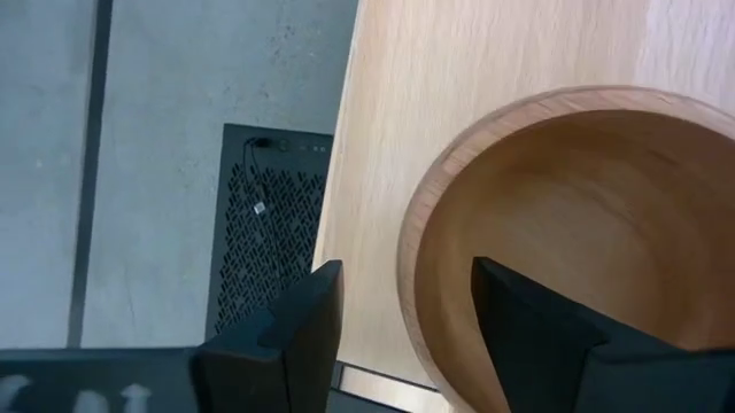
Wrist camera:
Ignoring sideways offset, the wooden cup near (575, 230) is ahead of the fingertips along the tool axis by 29 millimeters.
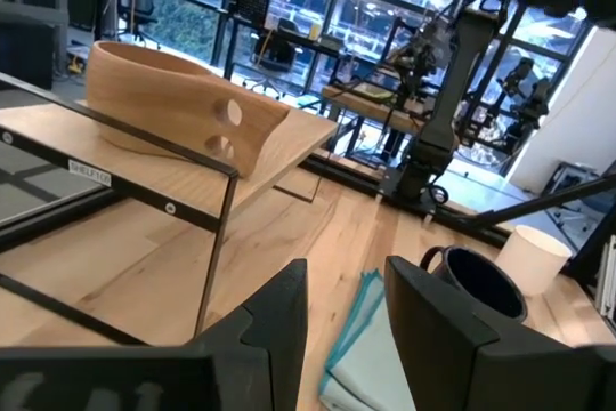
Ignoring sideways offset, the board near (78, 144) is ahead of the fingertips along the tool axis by 167 millimeters.
